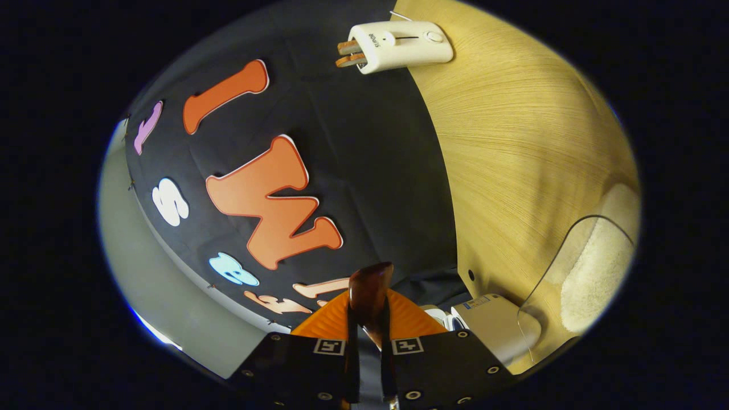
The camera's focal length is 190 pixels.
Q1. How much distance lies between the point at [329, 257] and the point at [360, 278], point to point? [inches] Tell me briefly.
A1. Roughly 18.5 inches.

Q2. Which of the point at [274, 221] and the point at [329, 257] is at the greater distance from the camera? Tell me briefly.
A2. The point at [329, 257] is further.

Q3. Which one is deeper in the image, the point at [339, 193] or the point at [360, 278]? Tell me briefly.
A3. Looks like the point at [339, 193].

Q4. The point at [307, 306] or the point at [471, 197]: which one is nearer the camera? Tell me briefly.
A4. The point at [471, 197], I think.

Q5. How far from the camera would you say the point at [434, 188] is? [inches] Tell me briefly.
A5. 20.6 inches.

